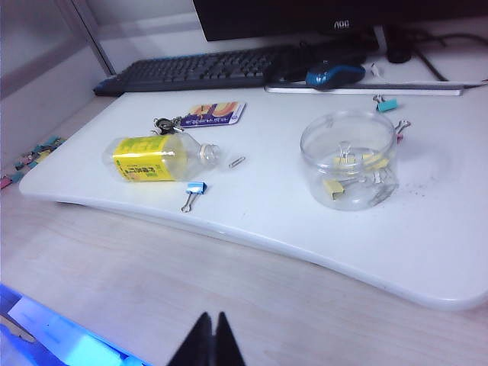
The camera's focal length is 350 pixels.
> Suppose the image is mirrored so that its top and bottom trade places. Is the blue mouse then on the right or left side?
right
> If this photo were printed on thin paper and viewed from the front, which side would the blue mouse be on, right or left?
right
